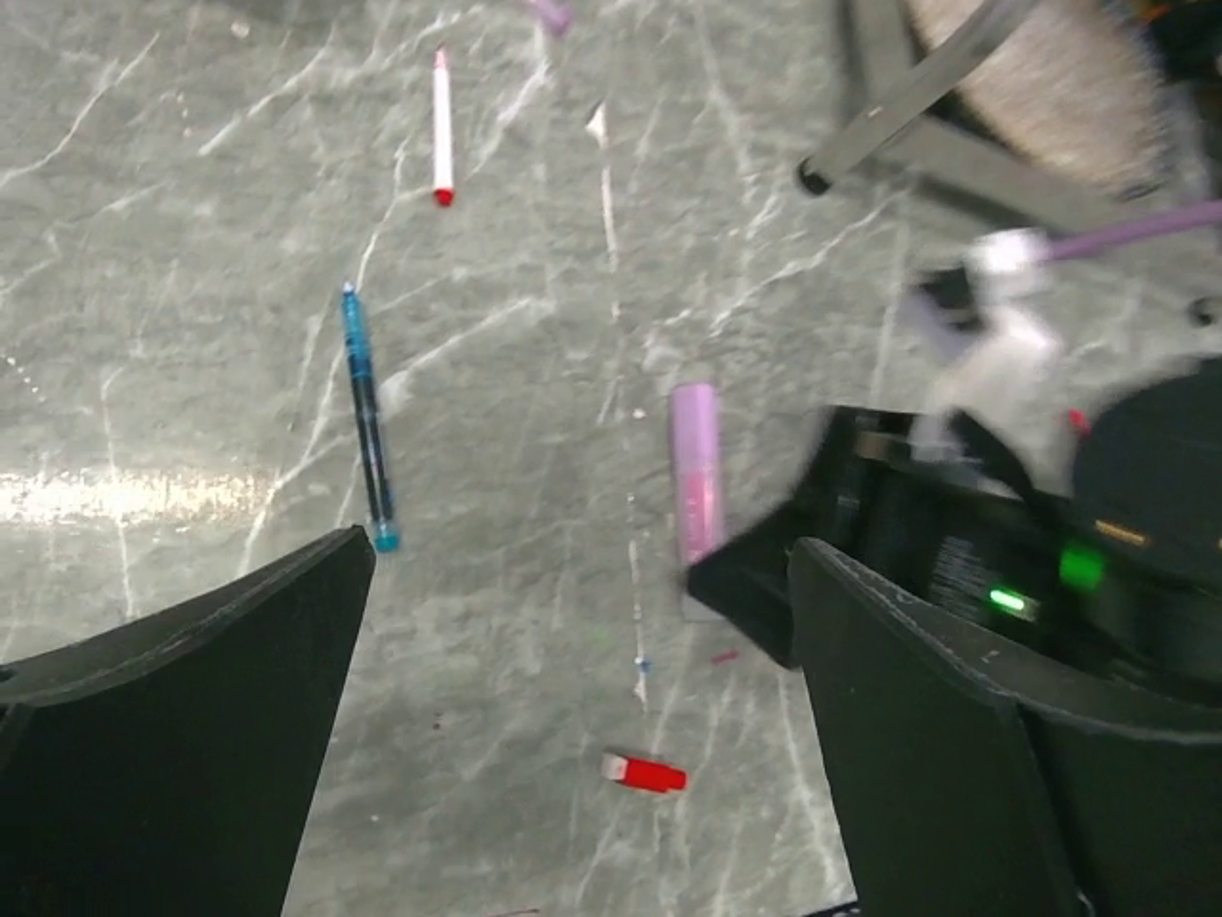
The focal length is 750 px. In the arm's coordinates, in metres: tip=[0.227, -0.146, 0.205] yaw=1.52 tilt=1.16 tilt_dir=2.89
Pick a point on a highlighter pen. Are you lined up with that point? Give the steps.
Highlighter pen: at (354, 323)
Where the gripper would land if lowered straight down: (410, 597)
Offset right in the picture ≈ -0.034 m
Offset up in the picture ≈ 0.117 m
Picture right, in the arm's axes = (cos(yaw), sin(yaw)) = (cos(1.52), sin(1.52)) = (0.051, 0.999)
Picture up, in the arm's axes = (-sin(yaw), cos(yaw)) = (-0.999, 0.051)
Move = offset right × picture right + offset up × picture up = -0.034 × (0.051, 0.999) + 0.117 × (-0.999, 0.051) = (-0.119, -0.028) m
Target = tip + move = (0.227, -0.146) + (-0.119, -0.028) = (0.108, -0.174) m
Distance to move = √((-0.119)² + (-0.028)²) = 0.122 m
Lined up (within 0.02 m)? 0.122 ≥ 0.02, so no
